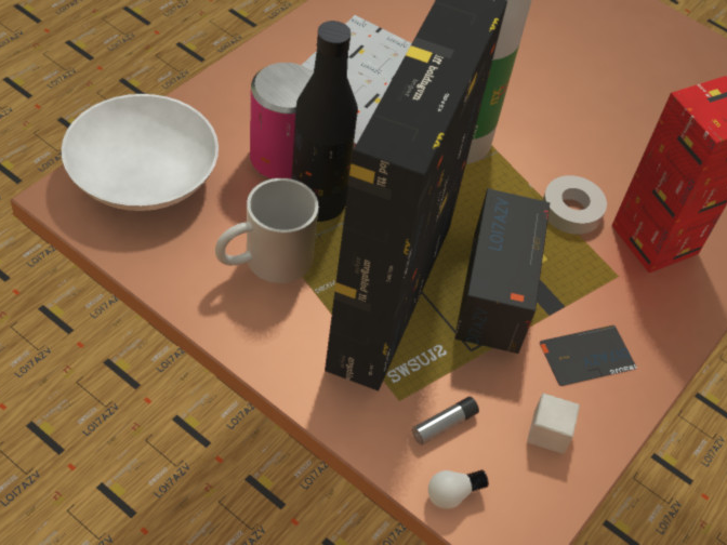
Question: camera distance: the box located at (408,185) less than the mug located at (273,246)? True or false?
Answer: true

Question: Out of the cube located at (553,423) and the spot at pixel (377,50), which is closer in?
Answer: cube located at (553,423)

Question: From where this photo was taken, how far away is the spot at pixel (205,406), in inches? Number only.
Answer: 75

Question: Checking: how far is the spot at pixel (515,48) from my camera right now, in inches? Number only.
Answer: 42

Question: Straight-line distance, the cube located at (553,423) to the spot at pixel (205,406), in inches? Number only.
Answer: 42

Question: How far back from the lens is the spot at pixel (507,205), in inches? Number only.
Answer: 41

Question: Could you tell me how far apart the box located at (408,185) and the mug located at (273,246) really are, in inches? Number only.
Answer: 11

